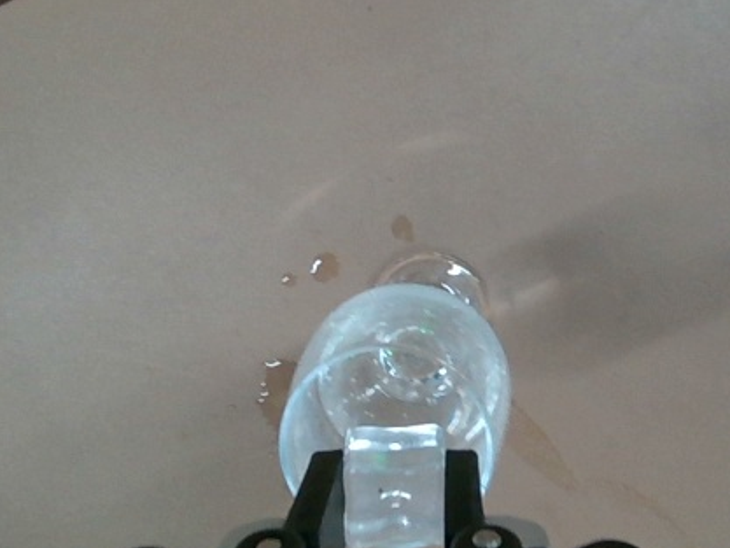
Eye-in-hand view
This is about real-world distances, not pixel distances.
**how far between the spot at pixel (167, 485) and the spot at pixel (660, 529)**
301 mm

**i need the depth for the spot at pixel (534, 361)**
389 mm

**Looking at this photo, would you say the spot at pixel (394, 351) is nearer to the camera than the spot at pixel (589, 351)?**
yes

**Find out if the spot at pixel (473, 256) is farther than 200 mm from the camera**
yes

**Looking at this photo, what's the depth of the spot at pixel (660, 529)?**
392 mm

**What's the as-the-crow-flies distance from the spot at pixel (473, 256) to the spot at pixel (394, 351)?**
174 mm

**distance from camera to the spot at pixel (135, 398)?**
432 mm

